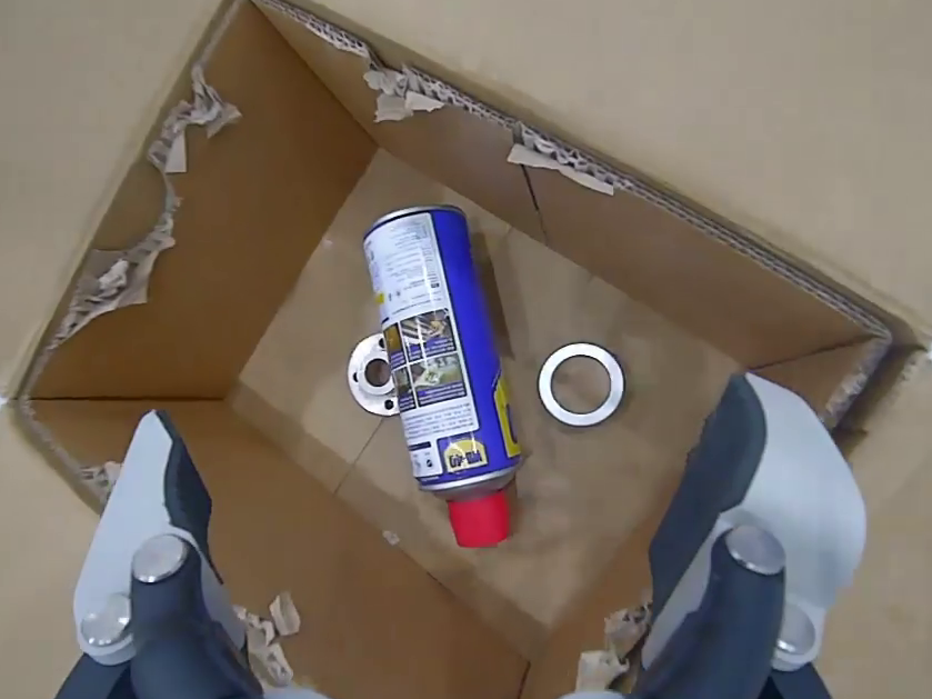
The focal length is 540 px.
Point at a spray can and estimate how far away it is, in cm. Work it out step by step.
Location: (442, 348)
Edges: (407, 209), (486, 545)
Size in pixels = √((486 - 407)² + (545 - 209)²) = 345 px
Physical size ≈ 19.5 cm
Depth = focal length × physical size / size in pixels = 540 × 19.5 / 345 = 30.5 cm
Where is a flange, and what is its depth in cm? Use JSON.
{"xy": [369, 376], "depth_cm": 37.1}
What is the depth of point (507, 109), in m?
0.190
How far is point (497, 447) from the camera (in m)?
0.292
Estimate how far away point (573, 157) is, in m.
0.186
